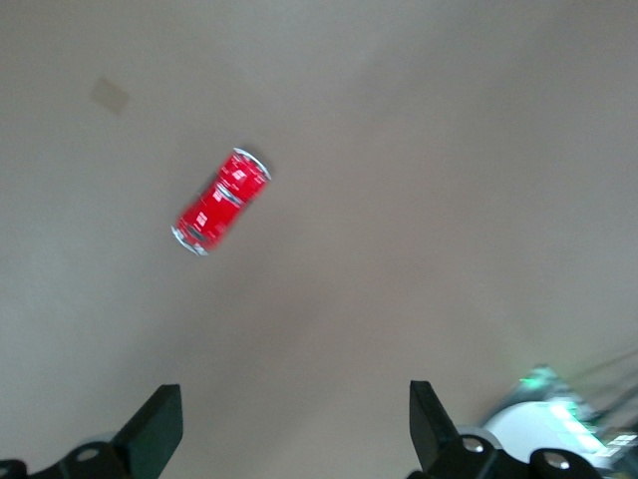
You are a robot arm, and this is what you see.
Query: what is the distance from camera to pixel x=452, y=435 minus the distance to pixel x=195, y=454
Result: Approx. -389 millimetres.
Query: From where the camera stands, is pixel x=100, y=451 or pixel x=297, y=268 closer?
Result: Pixel x=100, y=451.
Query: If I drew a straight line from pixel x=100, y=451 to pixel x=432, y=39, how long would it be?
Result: Approx. 434 millimetres.
